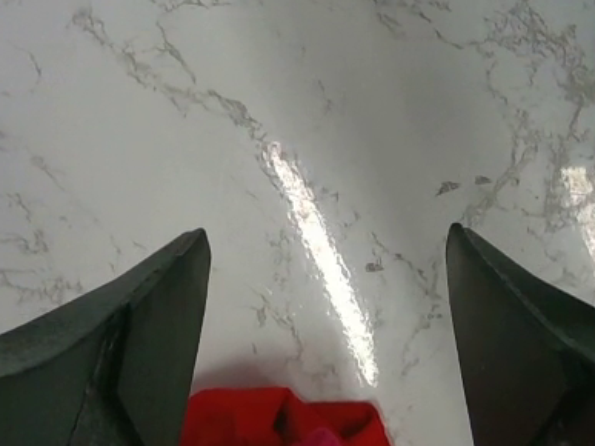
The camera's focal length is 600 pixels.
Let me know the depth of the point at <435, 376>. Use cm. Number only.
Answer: 37.0
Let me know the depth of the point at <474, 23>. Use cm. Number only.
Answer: 31.3
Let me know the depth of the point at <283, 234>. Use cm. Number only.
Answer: 35.2
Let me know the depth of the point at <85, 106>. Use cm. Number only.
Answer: 34.0
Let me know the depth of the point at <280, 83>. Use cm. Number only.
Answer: 32.9
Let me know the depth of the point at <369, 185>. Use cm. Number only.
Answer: 34.1
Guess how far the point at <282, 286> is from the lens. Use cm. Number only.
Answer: 36.0
